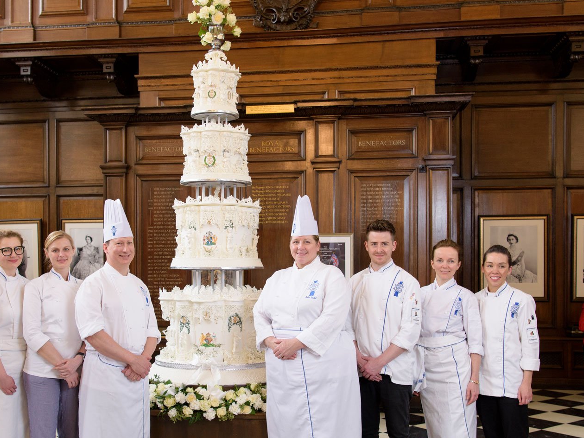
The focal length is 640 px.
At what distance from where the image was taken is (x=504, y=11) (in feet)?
26.0

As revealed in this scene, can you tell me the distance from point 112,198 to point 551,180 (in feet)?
18.1

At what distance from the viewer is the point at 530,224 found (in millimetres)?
8451

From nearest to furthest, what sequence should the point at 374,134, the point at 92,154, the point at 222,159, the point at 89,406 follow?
1. the point at 89,406
2. the point at 222,159
3. the point at 374,134
4. the point at 92,154

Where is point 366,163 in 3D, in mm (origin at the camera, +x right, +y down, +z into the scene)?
(845, -633, 7401)

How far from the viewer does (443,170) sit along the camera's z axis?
7.25m

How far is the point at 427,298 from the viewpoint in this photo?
4.41 metres

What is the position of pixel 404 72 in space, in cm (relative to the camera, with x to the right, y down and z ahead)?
(137, -179, 798)

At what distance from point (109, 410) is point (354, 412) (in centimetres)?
151

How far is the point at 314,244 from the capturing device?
13.9 ft

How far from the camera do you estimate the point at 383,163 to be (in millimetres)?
7388

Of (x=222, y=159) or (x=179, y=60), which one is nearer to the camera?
(x=222, y=159)

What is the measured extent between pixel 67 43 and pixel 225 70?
158 inches

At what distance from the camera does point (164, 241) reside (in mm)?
7537

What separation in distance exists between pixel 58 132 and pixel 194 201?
190 inches

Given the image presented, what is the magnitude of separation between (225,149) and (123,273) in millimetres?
1470

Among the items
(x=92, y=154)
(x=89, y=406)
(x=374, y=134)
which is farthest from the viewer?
(x=92, y=154)

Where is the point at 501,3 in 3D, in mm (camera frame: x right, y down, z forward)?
(2497, -2590, 7914)

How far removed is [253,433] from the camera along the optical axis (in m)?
4.45

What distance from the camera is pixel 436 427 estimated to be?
430 cm

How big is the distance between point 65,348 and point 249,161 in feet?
13.3

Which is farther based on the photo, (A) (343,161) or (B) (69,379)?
(A) (343,161)

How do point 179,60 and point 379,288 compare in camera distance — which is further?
point 179,60
